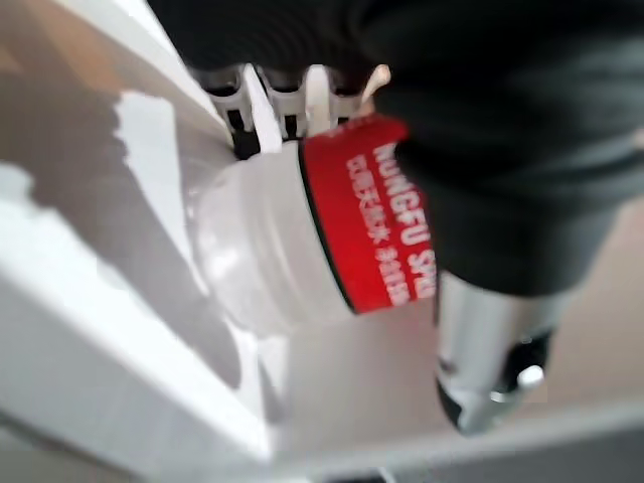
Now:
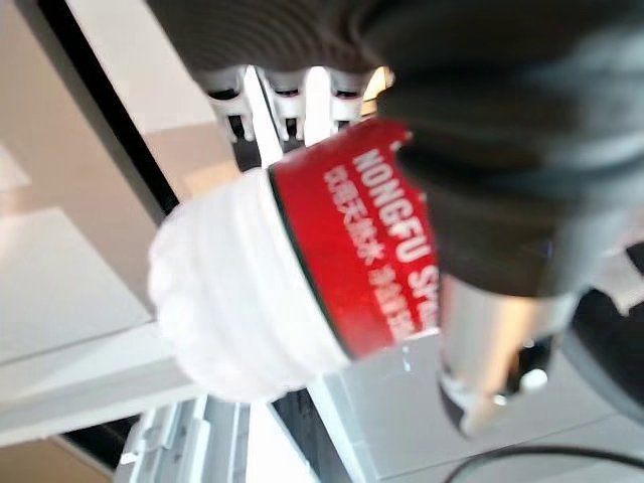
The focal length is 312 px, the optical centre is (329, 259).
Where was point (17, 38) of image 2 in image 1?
out of view
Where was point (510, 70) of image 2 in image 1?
on the gripper
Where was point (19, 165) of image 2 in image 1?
out of view
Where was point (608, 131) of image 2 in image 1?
on the gripper
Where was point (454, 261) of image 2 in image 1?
on the gripper
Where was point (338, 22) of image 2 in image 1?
on the gripper
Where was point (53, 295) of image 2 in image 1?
out of view
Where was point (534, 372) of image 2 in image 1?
on the gripper
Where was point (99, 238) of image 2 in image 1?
out of view
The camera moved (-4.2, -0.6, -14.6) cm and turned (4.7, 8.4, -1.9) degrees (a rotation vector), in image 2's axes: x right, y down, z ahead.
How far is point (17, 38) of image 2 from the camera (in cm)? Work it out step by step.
Match in image 1: out of view, so can't triangulate
Estimated depth ~ 16.0 cm
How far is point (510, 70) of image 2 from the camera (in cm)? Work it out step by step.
Match in image 1: it moves with the camera, so can't triangulate
Estimated depth ~ 4.3 cm
